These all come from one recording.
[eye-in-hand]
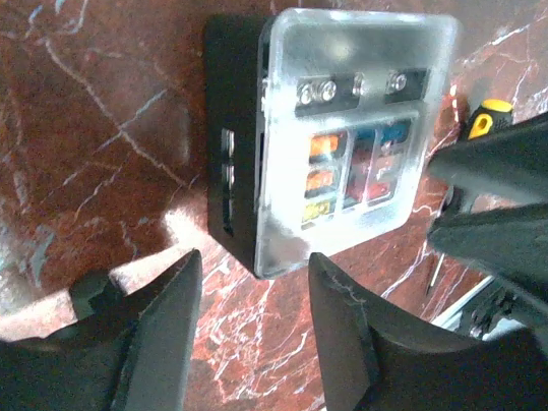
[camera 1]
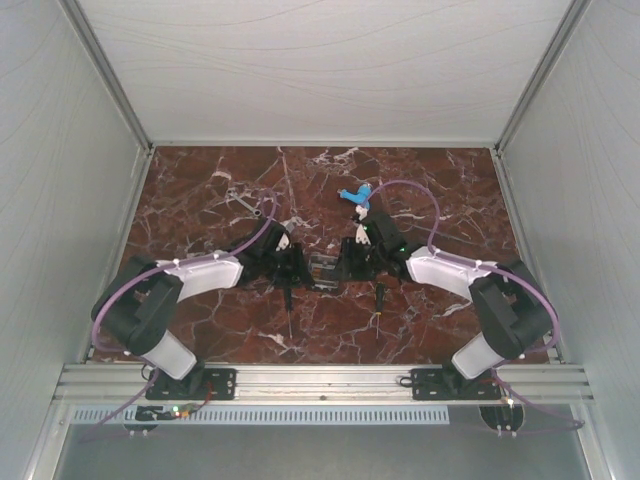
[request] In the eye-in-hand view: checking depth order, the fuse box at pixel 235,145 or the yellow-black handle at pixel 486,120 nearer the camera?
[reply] the fuse box
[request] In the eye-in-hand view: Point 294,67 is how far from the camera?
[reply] 110 mm
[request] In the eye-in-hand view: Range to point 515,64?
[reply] 270 mm
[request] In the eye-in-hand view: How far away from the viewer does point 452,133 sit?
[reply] 254 mm
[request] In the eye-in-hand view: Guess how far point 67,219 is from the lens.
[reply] 125 mm
